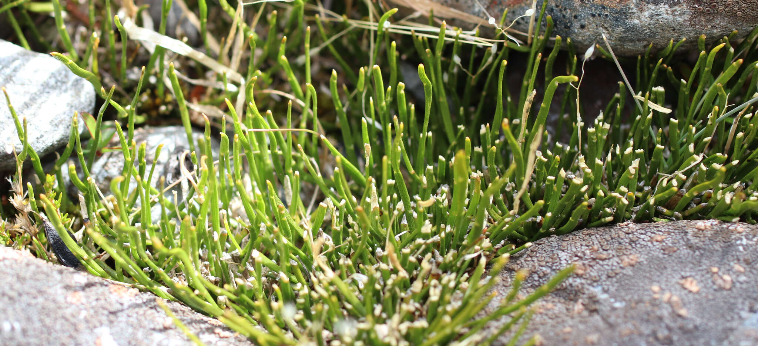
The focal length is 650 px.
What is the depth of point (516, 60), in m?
0.17
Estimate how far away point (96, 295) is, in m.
0.12
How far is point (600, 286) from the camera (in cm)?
11.2
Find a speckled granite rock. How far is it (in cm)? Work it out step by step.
Pixel: (163, 164)
Edges: (72, 186), (216, 141)
Span in the image = sqrt((216 - 72)**2 + (186 - 141)**2) = 151 px
True span ~ 3.5 cm
Distance = focal length * true span / span in the image = 650 * 3.5 / 151 = 15.1 cm
